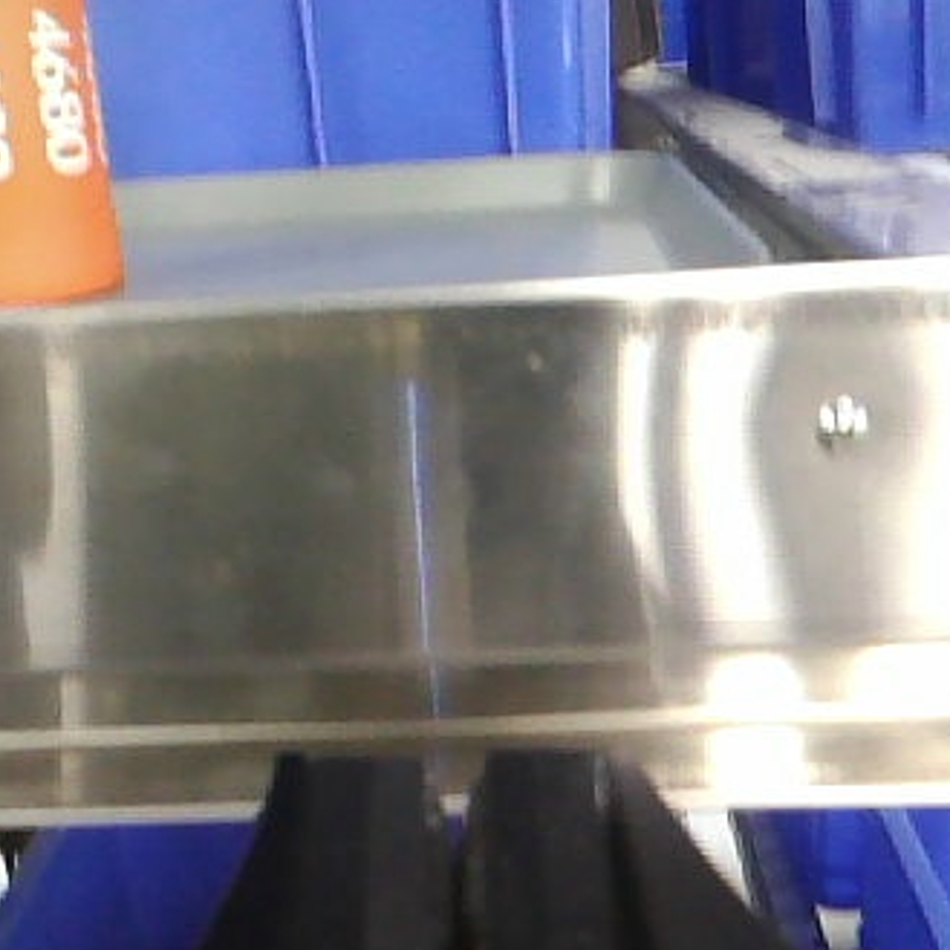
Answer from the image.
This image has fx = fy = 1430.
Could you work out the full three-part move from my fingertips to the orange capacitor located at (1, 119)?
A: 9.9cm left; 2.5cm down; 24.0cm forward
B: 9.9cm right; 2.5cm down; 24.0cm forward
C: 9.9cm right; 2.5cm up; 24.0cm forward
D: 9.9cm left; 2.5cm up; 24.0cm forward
D

